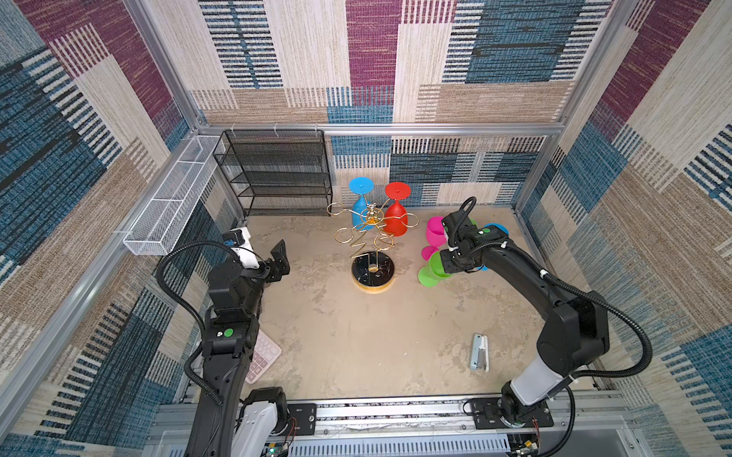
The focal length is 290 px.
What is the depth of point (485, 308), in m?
0.950
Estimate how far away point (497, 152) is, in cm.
106.9
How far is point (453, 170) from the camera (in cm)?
113.5
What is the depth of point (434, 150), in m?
1.065
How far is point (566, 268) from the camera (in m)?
0.984
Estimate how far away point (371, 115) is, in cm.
94.4
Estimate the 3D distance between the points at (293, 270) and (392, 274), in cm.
35.3
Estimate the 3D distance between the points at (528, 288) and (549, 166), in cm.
73.7
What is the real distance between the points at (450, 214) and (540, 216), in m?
0.617
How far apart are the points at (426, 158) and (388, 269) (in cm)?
44.2
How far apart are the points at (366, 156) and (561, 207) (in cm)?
70.6
